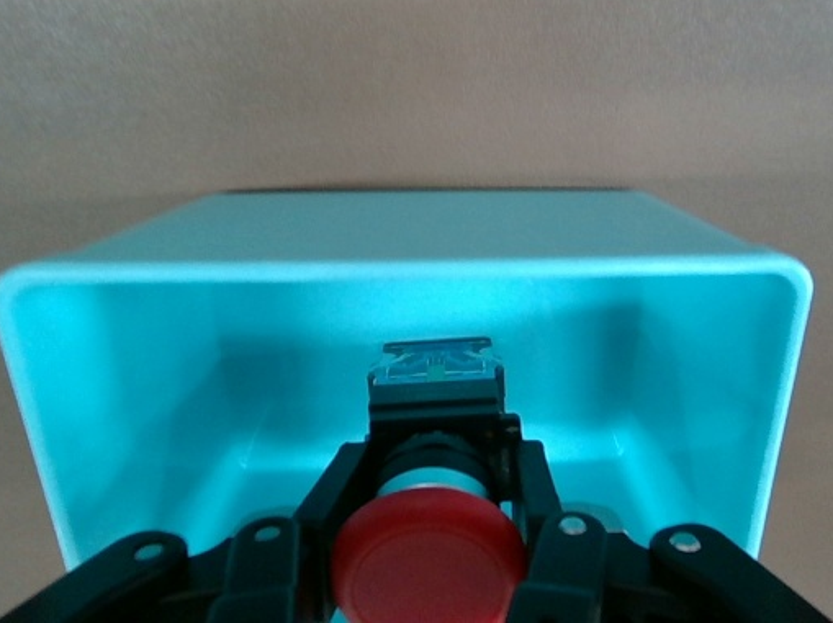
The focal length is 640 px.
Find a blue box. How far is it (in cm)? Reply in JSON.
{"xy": [190, 354], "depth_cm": 17.0}
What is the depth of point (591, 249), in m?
0.120
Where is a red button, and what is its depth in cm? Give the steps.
Position in the image: (423, 556)
Edges: (333, 555), (524, 555)
Apparent span = 524 - 333 = 191 px
Physical span ≈ 3.5 cm
Depth = focal length * physical span / apparent span = 640 * 3.5 / 191 = 11.7 cm
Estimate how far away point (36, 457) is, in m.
0.117
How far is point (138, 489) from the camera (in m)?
0.146
